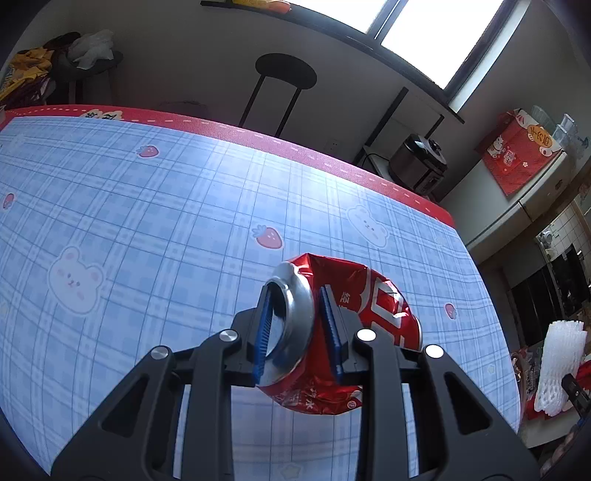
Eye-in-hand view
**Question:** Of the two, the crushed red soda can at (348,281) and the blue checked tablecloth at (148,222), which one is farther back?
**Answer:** the blue checked tablecloth

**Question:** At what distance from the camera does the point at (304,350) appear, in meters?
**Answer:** 0.090 m

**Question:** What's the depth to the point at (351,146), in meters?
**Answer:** 1.234 m

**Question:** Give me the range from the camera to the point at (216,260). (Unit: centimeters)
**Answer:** 18.3 cm

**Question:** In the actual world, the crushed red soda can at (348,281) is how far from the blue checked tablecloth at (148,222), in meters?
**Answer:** 0.175 m

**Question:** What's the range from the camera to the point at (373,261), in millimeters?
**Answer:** 251 mm

